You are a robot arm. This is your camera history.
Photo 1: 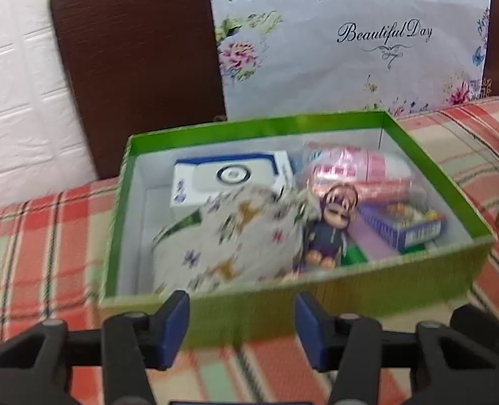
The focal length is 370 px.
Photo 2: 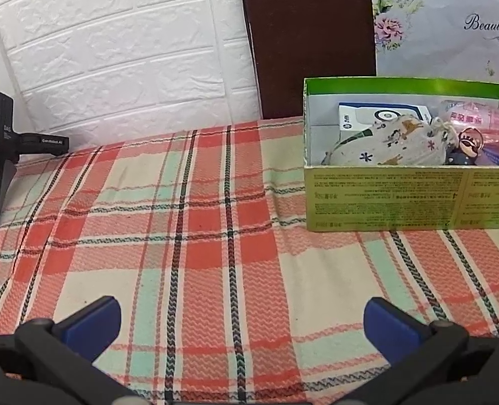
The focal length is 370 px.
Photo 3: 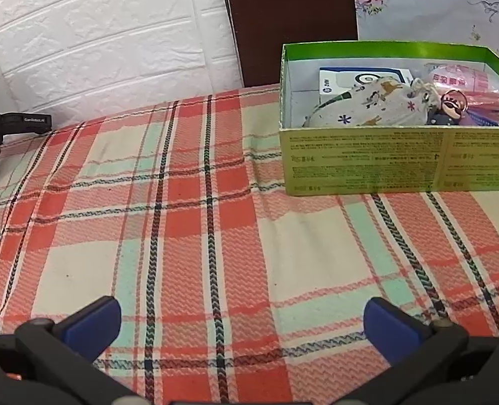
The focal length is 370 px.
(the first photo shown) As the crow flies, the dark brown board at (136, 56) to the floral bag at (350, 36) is 0.263 m.
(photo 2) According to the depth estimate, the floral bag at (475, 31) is 0.446 m from the camera.
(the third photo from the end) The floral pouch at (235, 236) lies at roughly 0.249 m from the camera.
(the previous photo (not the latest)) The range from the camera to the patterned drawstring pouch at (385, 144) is 0.321 m.
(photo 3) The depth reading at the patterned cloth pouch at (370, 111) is 0.304 m.
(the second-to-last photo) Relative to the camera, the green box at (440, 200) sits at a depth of 0.282 m.
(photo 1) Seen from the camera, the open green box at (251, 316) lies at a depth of 0.223 m.
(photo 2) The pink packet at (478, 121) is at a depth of 0.349 m.
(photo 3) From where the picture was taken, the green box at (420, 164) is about 0.282 m away.
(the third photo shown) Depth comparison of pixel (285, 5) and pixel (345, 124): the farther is pixel (285, 5).
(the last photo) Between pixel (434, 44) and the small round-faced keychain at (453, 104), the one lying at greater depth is pixel (434, 44).
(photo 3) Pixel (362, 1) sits 0.437 m from the camera.
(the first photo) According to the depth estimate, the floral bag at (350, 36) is 0.429 m from the camera.
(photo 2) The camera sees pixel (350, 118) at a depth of 0.410 m.
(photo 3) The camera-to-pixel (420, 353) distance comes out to 0.076 m.
